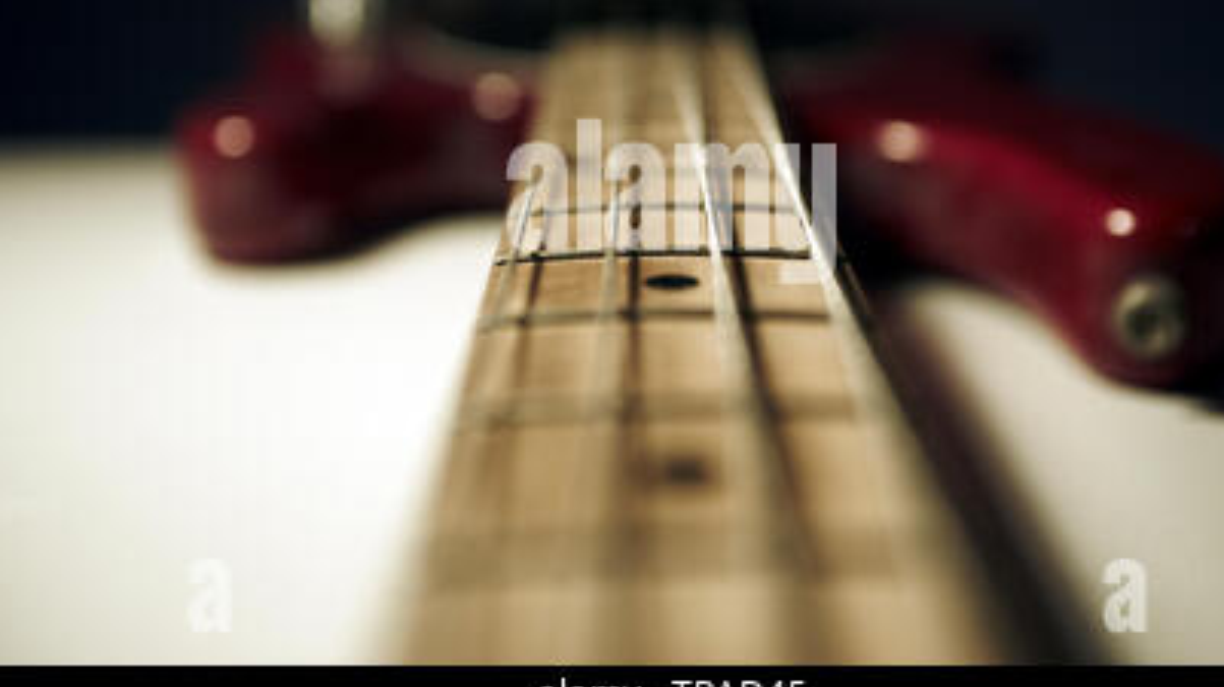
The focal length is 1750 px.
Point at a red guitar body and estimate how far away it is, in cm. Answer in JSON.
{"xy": [886, 123], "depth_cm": 52.9}
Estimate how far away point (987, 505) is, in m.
0.41
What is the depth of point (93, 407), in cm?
45.4
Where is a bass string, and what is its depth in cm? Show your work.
Location: (743, 374)
Opposite edges: (669, 32), (804, 654)
Apparent span = √((804 - 669)² + (654 - 32)²) = 636 px
Physical span ≈ 10.1 cm
Distance = focal length × physical span / apparent span = 1750 × 10.1 / 636 = 27.8 cm
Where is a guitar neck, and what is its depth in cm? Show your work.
Location: (682, 404)
Opposite edges: (590, 32), (749, 661)
Apparent span = √((749 - 590)² + (661 - 32)²) = 649 px
Physical span ≈ 10.5 cm
Distance = focal length × physical span / apparent span = 1750 × 10.5 / 649 = 28.3 cm
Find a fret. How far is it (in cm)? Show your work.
Location: (657, 233)
Opposite edges: (505, 236), (807, 233)
Apparent span = √((807 - 505)² + (236 - 233)²) = 302 px
Physical span ≈ 6.2 cm
Distance = focal length × physical span / apparent span = 1750 × 6.2 / 302 = 35.9 cm
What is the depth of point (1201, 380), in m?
0.46
